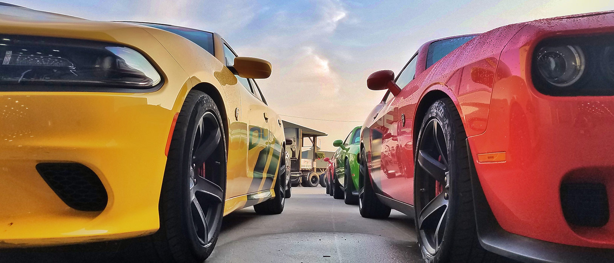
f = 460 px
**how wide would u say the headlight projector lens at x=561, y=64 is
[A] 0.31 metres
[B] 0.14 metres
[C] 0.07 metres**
[B] 0.14 metres

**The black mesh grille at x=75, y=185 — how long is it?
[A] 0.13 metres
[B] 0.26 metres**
[B] 0.26 metres

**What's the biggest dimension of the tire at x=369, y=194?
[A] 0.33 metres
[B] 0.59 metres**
[B] 0.59 metres

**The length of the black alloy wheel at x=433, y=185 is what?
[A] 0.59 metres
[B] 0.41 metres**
[A] 0.59 metres

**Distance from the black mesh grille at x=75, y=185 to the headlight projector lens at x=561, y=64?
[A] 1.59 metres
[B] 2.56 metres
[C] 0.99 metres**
[A] 1.59 metres

